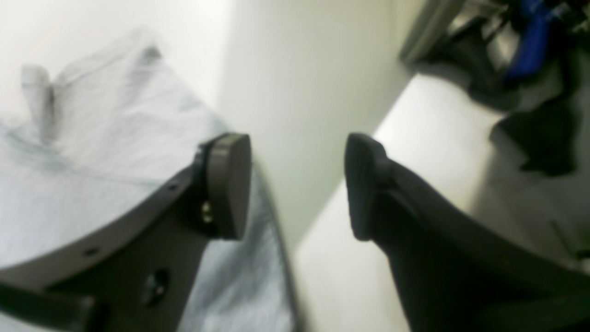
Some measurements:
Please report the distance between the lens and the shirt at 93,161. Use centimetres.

22.9 cm

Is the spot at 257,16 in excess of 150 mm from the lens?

yes

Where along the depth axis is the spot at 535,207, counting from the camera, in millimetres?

209 mm

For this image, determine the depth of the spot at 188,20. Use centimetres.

26.6 cm

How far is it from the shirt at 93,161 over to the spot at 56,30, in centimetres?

16.5 cm

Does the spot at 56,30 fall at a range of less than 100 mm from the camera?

no

